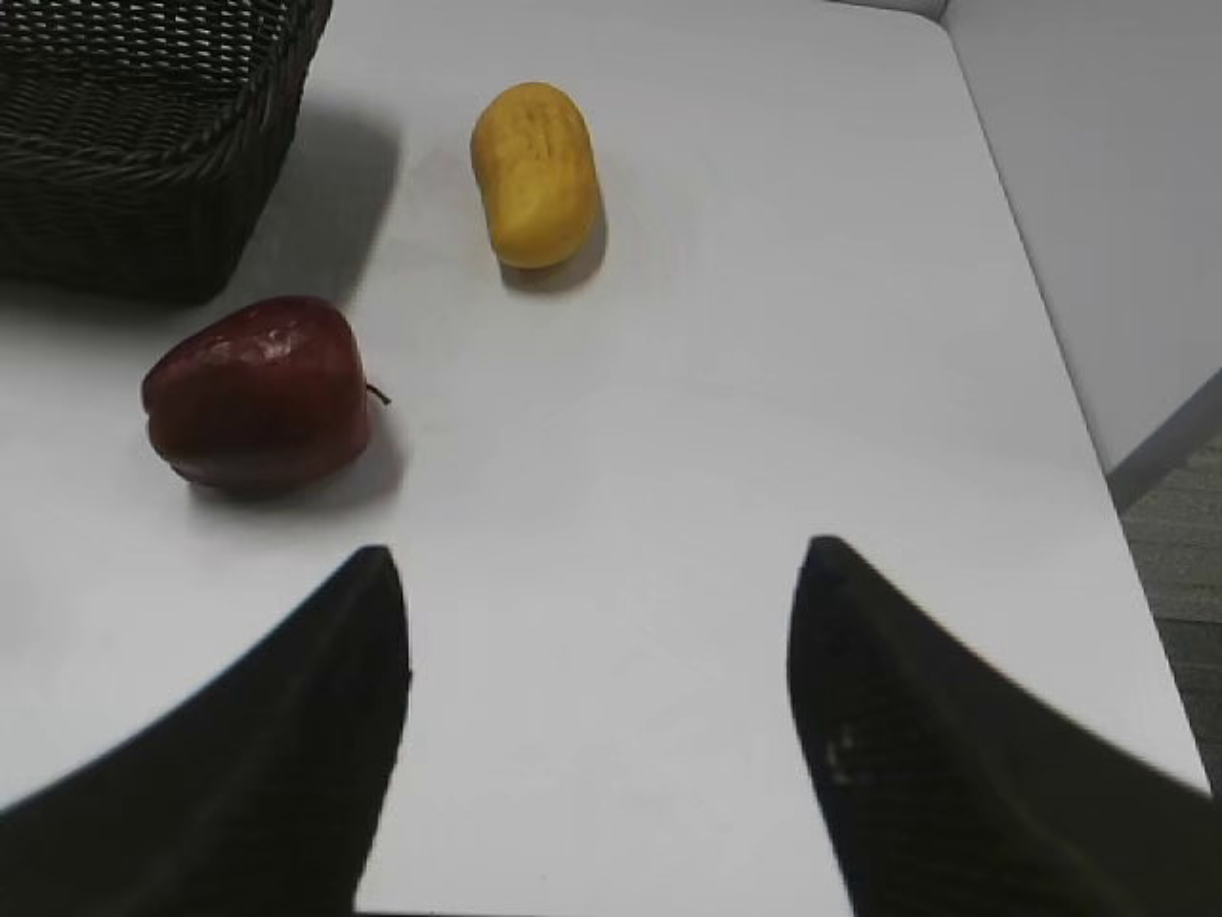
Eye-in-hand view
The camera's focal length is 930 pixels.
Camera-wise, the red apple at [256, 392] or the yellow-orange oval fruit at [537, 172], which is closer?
the red apple

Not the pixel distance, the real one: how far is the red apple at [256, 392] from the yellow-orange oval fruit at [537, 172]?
18.3 cm

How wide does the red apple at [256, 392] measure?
8.0 cm

